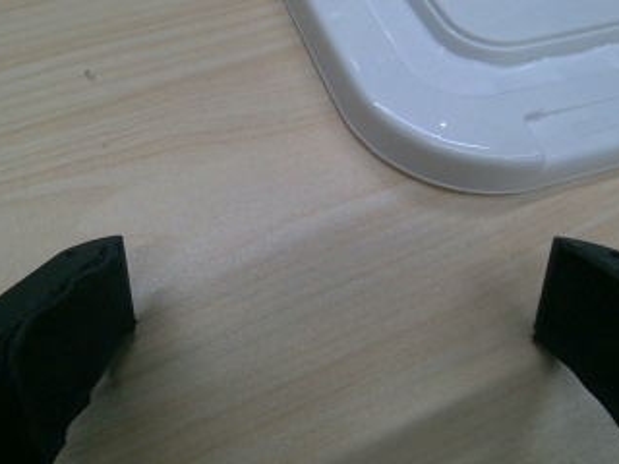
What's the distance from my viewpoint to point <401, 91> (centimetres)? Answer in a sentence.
In this image, the depth of point <401, 91> is roughly 11.2 cm.
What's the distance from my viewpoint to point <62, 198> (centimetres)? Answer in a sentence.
In this image, the depth of point <62, 198> is roughly 11.1 cm.
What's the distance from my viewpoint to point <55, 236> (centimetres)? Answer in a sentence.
In this image, the depth of point <55, 236> is roughly 10.6 cm.
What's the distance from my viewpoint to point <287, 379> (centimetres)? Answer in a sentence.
In this image, the depth of point <287, 379> is roughly 9.2 cm.
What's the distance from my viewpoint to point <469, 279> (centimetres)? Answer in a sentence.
In this image, the depth of point <469, 279> is roughly 10.4 cm.
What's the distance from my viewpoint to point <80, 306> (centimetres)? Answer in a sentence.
In this image, the depth of point <80, 306> is roughly 6.8 cm.
